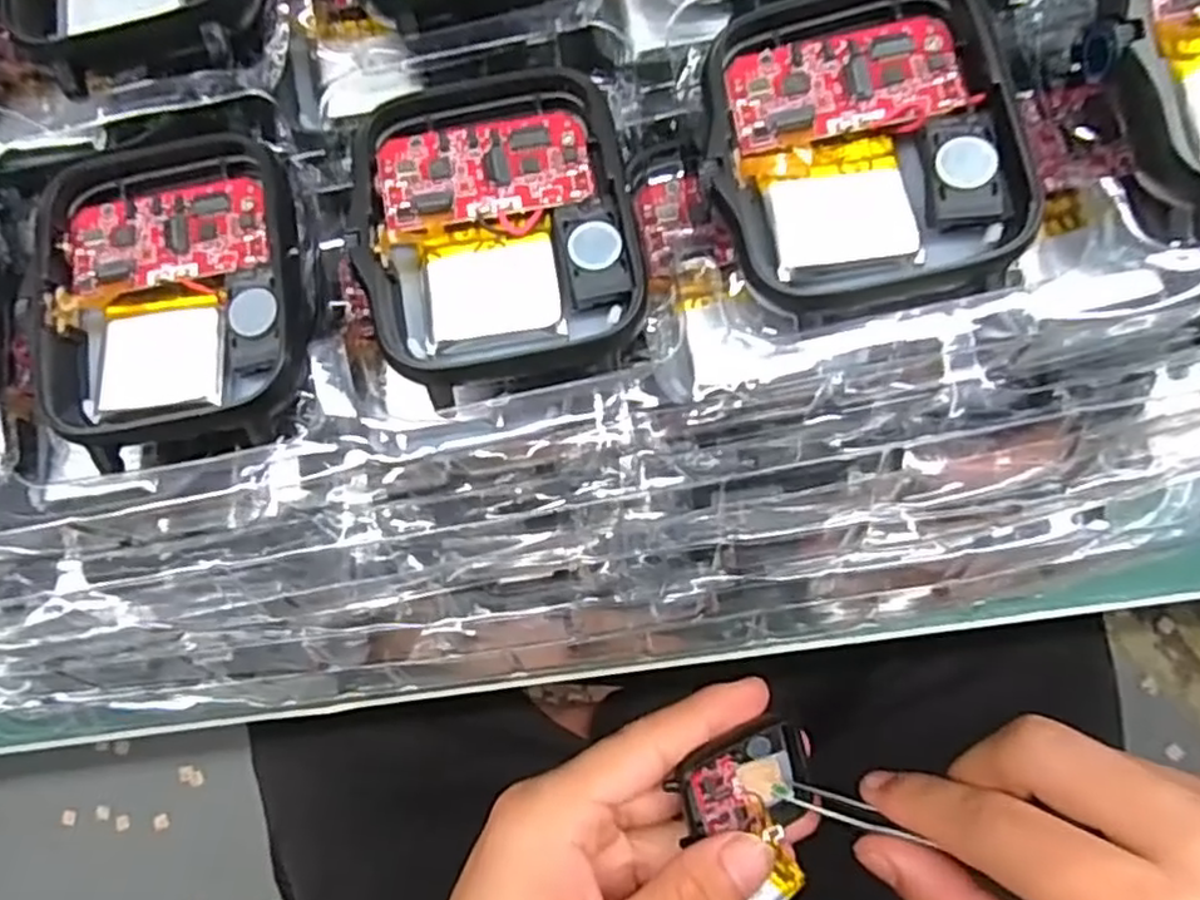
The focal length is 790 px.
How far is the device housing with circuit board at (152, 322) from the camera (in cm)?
11.3
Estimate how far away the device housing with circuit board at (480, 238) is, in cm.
11.1
